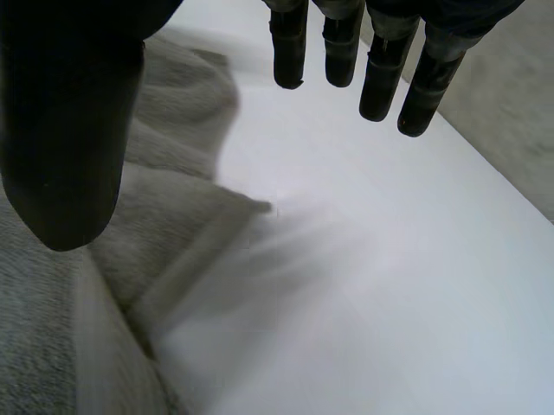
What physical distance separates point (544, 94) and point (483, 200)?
0.224m

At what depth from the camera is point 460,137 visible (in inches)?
26.57

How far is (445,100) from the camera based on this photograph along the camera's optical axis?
0.702m

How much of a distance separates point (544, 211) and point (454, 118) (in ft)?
0.786

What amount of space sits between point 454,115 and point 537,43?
0.555 feet

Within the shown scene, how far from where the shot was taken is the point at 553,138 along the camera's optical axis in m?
0.590

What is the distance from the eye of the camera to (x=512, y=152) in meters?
0.637

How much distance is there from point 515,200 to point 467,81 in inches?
9.77

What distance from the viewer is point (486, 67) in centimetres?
63.8

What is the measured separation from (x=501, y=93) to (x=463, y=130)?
9.2cm

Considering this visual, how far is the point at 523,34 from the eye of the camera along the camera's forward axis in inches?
23.13

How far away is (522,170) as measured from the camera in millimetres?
633

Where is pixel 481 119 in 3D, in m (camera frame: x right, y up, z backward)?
(0.408, 0.167, -0.663)

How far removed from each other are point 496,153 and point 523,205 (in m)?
0.116

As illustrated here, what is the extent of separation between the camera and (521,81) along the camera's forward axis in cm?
60.4

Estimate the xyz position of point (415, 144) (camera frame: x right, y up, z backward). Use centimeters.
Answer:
(24.2, 10.2, -57.9)

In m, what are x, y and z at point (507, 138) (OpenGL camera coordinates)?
(0.442, 0.125, -0.639)

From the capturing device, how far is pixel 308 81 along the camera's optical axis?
0.549 metres
